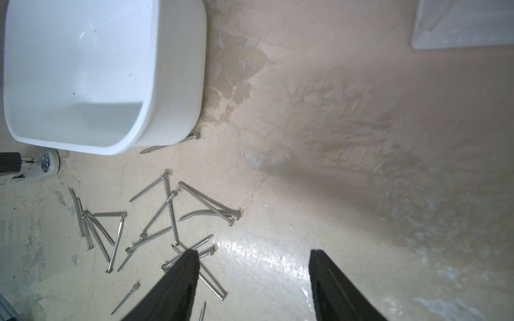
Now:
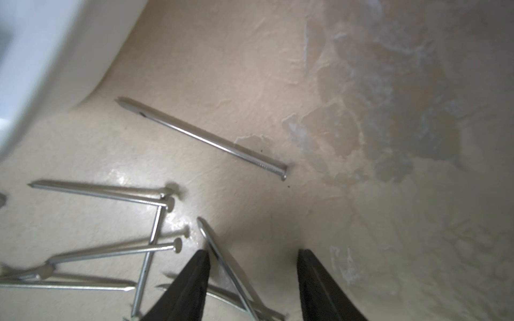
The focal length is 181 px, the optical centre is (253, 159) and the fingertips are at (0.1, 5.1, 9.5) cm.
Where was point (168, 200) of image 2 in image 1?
[165, 176]
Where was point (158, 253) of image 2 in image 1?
[172, 199]
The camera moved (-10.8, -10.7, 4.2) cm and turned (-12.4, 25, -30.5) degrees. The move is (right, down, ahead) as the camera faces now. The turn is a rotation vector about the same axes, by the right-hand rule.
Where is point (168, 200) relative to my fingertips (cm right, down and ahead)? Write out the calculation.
In image 1: (165, 176)
Lens distortion: small
Without the rotation = (165, 176) rotated by (12.4, -25, 30.5) degrees = (46, 39)
Disparity in y = 39 - 200 = -161 px
Pixels from centre = 39 - 159 = -120 px
Depth = (focal length · move down - pixels from centre · move ahead) / disparity = (181 · (-10.7) - (-120) · 4.2) / (-161) = (-1936.7 - (-504)) / (-161) = -1432.7 / (-161) = 8.9 cm
Right of the camera = (x - centre x) · depth / focal length = (168 - 253) · 8.9 / 181 = -4.2 cm
Down from the camera = (y - centre y) · depth / focal length = (200 - 159) · 8.9 / 181 = 2.0 cm
Offset = (right, down, depth) - fingertips = (-4.2, 2.0, 8.9) - (0.1, 5.1, 9.5) = (-4.3, -3.1, -0.6) cm
Between the fingers? no
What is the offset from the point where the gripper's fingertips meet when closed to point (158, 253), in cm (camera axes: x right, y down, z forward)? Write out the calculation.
In image 1: (172, 199)
Lens distortion: small
Without the rotation = (172, 199) rotated by (12.4, -25, 30.5) degrees = (45, 76)
Disparity in y = 76 - 253 = -177 px
Pixels from centre = 76 - 159 = -83 px
Depth = (focal length · move down - pixels from centre · move ahead) / disparity = (181 · (-10.7) - (-83) · 4.2) / (-177) = (-1936.7 - (-348.6)) / (-177) = -1588.1 / (-177) = 9.0 cm
Right of the camera ≈ -4.8 cm
Down from the camera ≈ 4.4 cm
Offset = (right, down, depth) - fingertips = (-4.8, 4.4, 9.0) - (0.1, 5.1, 9.5) = (-4.9, -0.7, -0.5) cm
Between the fingers? maybe
